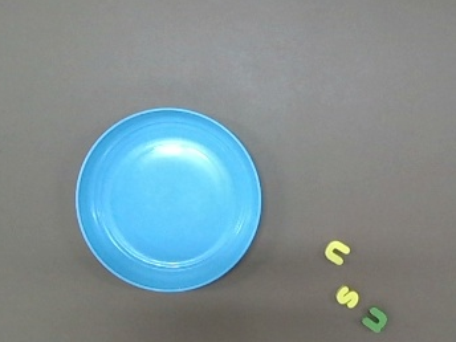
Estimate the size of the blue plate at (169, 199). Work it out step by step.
Physical span ≈ 19.9 cm
Edges: (76, 200), (261, 200)
Apparent span = 261 - 76 = 185 px
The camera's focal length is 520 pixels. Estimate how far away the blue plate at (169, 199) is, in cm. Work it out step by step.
Distance = focal length · physical span / apparent span = 520 · 19.9 / 185 = 55.9 cm
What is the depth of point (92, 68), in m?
0.567
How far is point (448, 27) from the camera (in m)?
0.574
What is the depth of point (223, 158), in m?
0.567
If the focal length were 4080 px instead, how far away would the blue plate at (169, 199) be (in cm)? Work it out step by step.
Distance = focal length · physical span / apparent span = 4080 · 19.9 / 185 = 438.9 cm
